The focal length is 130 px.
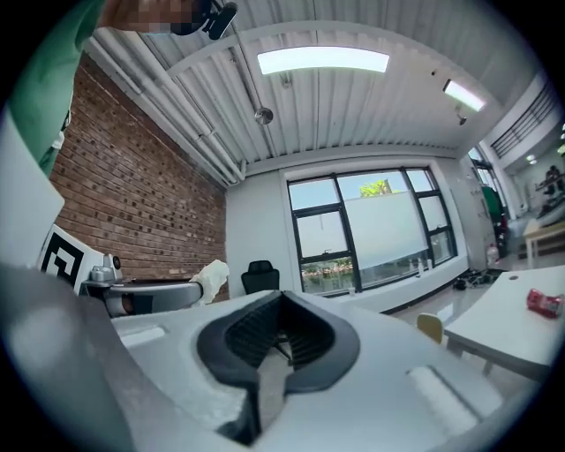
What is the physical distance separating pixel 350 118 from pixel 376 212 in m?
1.630

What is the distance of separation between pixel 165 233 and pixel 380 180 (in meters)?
3.475

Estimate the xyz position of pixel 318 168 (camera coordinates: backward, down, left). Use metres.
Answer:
(-2.179, -1.013, -0.611)

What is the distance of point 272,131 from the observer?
5.573ft

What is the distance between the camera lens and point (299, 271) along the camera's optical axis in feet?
6.099

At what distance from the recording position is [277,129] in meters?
1.666

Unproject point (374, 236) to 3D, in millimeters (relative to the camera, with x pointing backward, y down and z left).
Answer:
(-2045, 177, -1590)

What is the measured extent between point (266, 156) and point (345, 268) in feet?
7.748

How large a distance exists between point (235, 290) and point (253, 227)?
3.448ft

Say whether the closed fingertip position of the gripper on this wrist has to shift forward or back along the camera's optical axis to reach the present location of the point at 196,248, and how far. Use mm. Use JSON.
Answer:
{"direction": "forward", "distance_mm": 1302}

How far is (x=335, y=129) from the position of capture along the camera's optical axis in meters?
1.707

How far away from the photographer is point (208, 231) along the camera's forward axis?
1.693 m

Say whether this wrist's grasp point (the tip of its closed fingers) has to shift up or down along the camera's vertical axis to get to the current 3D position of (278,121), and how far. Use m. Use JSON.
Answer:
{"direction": "up", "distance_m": 1.480}

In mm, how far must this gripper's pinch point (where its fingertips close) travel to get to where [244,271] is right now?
2042

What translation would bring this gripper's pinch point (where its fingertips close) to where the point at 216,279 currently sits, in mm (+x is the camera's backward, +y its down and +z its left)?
(-39, 12, 74)

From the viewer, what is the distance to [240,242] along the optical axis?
2.063 m

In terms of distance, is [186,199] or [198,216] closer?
[186,199]

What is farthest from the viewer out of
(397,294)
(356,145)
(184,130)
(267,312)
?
(356,145)

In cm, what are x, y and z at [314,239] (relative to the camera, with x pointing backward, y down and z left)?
(-219.0, 23.1, -52.7)

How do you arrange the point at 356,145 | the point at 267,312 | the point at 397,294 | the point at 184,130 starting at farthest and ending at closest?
1. the point at 356,145
2. the point at 397,294
3. the point at 184,130
4. the point at 267,312

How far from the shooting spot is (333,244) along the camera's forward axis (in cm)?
212.7

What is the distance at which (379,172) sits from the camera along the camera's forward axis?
227.2 centimetres

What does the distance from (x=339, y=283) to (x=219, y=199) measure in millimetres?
2435

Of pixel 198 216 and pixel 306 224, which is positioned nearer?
pixel 198 216

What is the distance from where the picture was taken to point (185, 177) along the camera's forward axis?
1.344 metres

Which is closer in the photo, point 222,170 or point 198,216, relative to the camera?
point 198,216

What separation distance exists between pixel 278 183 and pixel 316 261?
1.469 m
